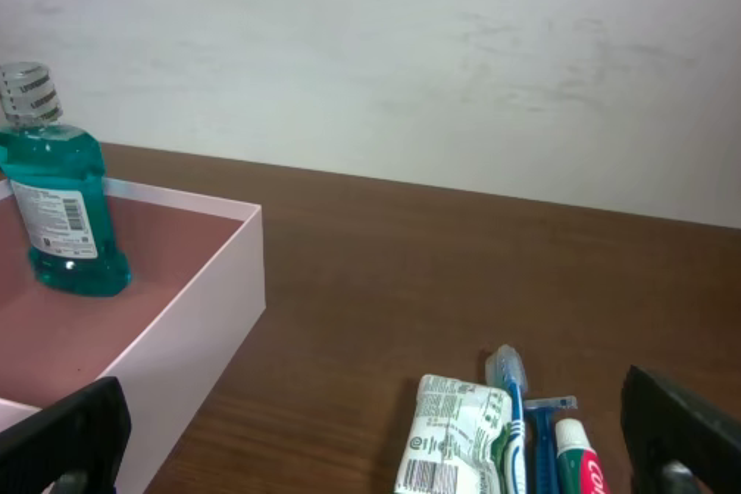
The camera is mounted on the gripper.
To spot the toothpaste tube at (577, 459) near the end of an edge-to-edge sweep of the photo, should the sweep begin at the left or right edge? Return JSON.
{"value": "left"}
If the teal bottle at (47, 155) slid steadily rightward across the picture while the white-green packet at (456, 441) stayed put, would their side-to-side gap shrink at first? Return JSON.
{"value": "yes"}
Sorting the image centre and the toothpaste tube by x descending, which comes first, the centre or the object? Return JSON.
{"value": "the object"}
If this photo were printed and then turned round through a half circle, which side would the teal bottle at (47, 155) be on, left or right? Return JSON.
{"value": "right"}
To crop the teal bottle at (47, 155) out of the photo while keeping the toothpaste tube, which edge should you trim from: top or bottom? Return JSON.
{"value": "top"}
